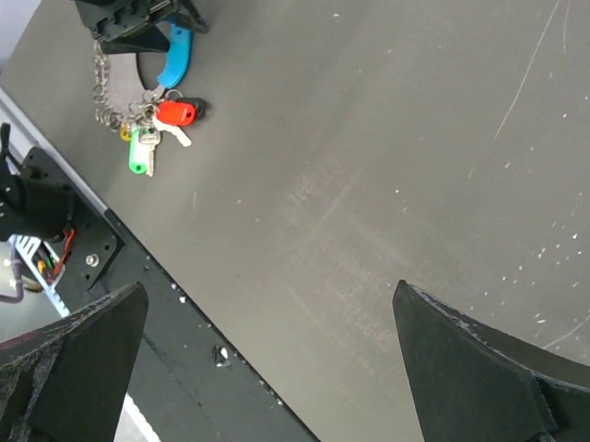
the spot at 147,396 behind the spot at 501,95 (depth): 8.0 cm
the spot at 138,10 camera depth: 35.1 cm
the spot at 536,85 depth beyond the spot at 510,380: 23.0 cm
the spot at 147,396–the spot at 536,85 distance: 41.9 cm
range to the spot at 325,252: 35.3 cm
depth reading for the spot at 206,324: 38.7 cm
